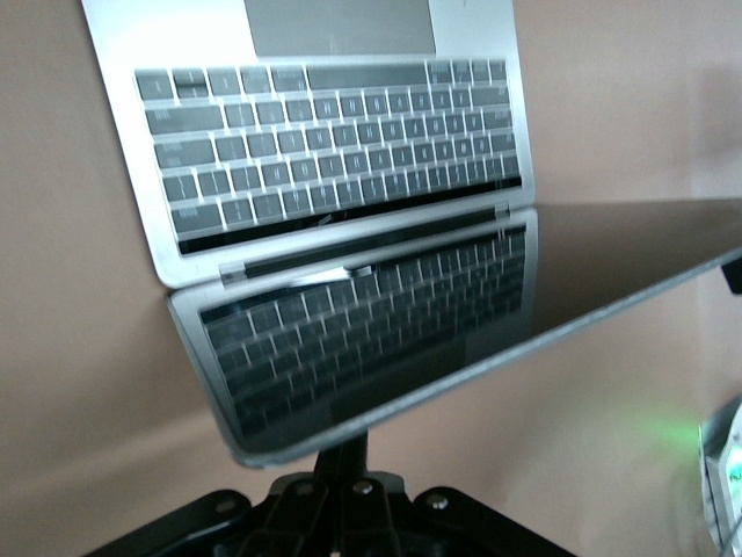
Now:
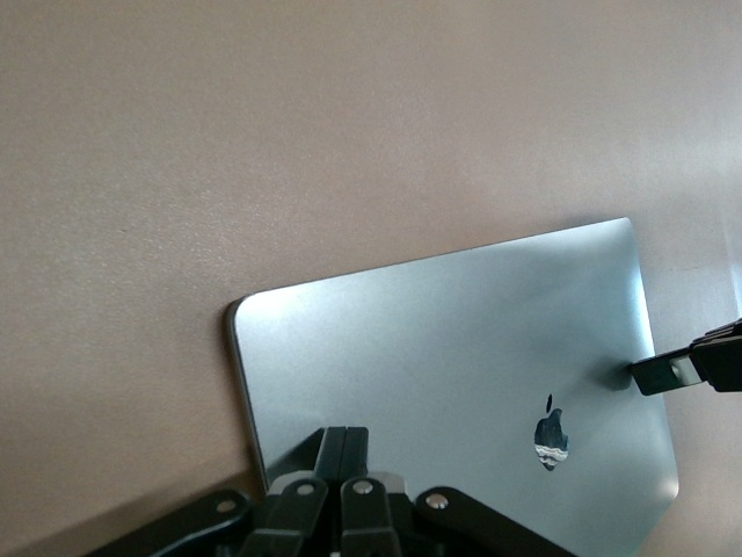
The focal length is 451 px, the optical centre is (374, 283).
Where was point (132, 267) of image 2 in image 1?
out of view
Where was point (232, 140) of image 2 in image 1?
out of view
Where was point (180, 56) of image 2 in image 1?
out of view
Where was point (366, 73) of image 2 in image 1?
out of view
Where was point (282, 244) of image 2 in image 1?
out of view
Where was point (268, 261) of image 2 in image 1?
out of view
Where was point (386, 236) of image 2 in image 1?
out of view
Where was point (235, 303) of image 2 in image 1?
out of view
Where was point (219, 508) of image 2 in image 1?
on the gripper
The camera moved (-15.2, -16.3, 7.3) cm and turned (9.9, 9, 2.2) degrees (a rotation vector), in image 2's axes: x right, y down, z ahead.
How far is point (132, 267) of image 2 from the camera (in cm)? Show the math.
In image 1: out of view, so can't triangulate
Depth by eye ≈ 13.1 cm
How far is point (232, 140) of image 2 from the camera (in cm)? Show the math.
In image 1: out of view, so can't triangulate
Depth by eye ≈ 15.3 cm
